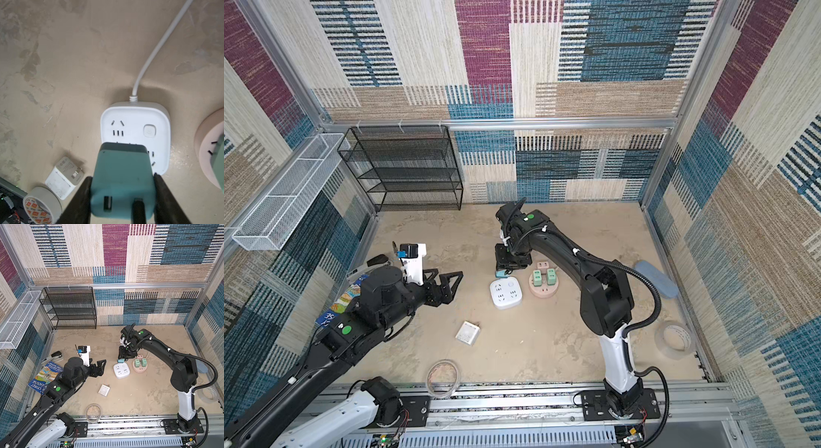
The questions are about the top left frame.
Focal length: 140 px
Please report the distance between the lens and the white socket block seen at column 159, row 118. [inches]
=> 6.6 in.
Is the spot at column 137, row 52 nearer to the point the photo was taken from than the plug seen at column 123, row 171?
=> No.
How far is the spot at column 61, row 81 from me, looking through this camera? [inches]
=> 9.5 in.
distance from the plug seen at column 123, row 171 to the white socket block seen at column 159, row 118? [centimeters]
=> 9.6 cm.
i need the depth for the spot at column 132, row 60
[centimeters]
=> 18.8 cm.
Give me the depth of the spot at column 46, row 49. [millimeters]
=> 235 mm.
